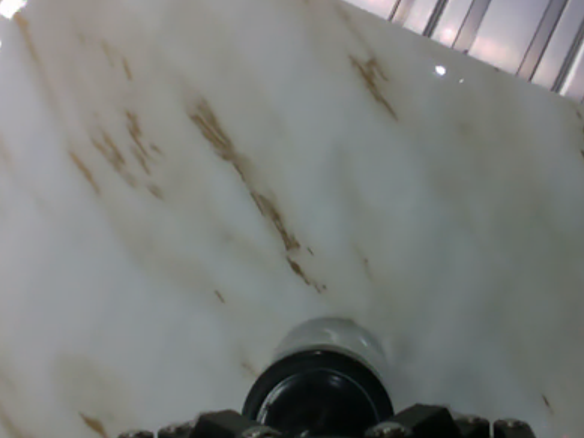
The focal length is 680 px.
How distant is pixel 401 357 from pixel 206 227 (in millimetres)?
135

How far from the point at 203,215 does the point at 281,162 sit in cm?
5.4

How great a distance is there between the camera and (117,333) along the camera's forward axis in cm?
39.7

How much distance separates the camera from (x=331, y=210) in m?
0.390

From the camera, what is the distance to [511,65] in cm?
38.5

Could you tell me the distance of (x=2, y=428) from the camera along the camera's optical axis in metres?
0.401

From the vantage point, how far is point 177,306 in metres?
0.395

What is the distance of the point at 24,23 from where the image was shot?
0.405m

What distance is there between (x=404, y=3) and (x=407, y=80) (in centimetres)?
4.5

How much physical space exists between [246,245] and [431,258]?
0.107 metres

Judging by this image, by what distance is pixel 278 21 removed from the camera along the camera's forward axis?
1.291ft

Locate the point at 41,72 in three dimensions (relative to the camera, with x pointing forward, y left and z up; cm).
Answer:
(40.4, 14.4, 8.4)

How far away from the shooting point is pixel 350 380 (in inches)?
10.98

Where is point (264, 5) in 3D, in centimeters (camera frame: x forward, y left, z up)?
(39.4, 1.5, 12.3)

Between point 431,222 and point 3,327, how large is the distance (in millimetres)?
253

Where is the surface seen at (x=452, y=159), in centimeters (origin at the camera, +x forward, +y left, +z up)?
(38.4, -9.2, 3.4)

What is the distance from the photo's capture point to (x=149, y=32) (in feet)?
1.310

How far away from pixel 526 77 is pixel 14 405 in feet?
1.147
